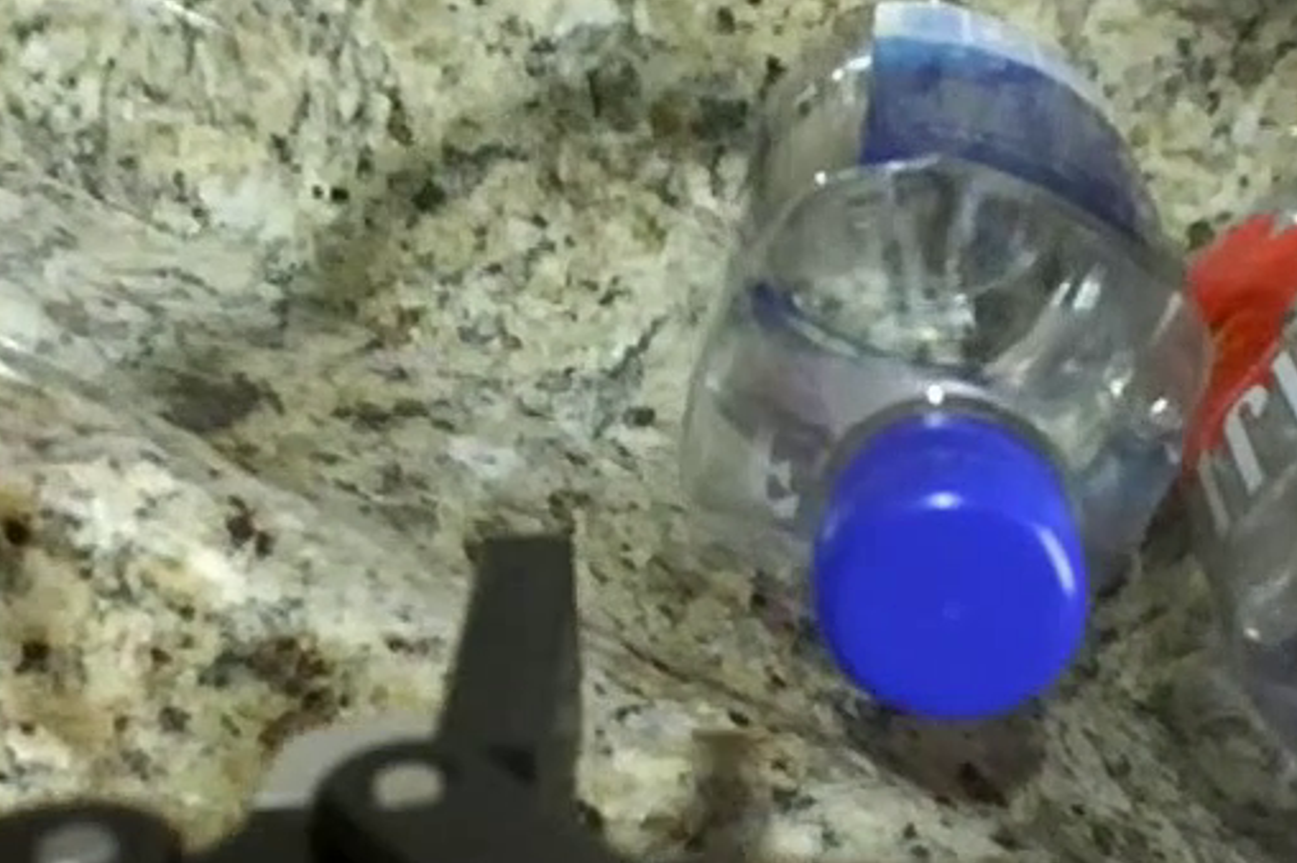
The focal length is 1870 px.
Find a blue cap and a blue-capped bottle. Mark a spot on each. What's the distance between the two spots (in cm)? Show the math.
Blue cap: at (943, 547), depth ~ 19.7 cm
Blue-capped bottle: at (953, 356), depth ~ 22.8 cm
Gap in the image plane ~ 2.2 cm
Depth gap = 22.8 - 19.7 = 3.1 cm
Distance = sqrt(gap in the image plane**2 + depth gap**2) = sqrt(2.2**2 + 3.1**2) = 3.8 cm
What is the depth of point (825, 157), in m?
0.255
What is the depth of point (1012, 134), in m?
0.260
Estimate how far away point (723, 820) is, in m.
0.288
